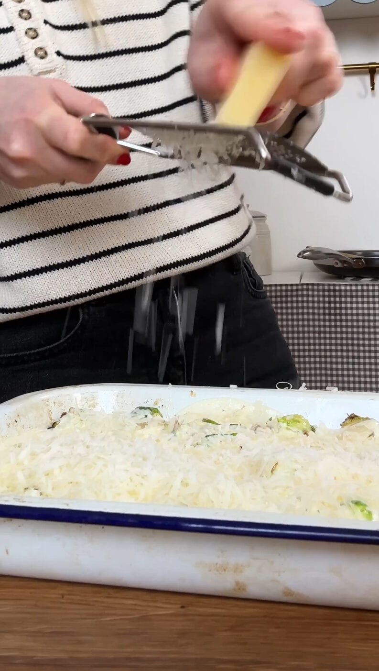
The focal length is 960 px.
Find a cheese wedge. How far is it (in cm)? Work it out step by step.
Position in the image: (254, 86)
Opposite edges: (230, 125), (275, 51)
Apparent span = sqrt((275 - 230)**2 + (125 - 51)**2) = 87 px
True span ~ 7.7 cm
Distance = focal length * true span / apparent span = 960 * 7.7 / 87 = 85.0 cm
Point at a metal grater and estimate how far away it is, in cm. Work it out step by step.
Position in the image: (230, 150)
Opposite edges: (83, 118), (345, 178)
Apparent span = sqrt((345 - 83)**2 + (178 - 118)**2) = 269 px
True span ~ 23.2 cm
Distance = focal length * true span / apparent span = 960 * 23.2 / 269 = 82.8 cm
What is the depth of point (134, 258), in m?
1.088
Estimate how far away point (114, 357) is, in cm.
115.4
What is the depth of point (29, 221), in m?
1.068
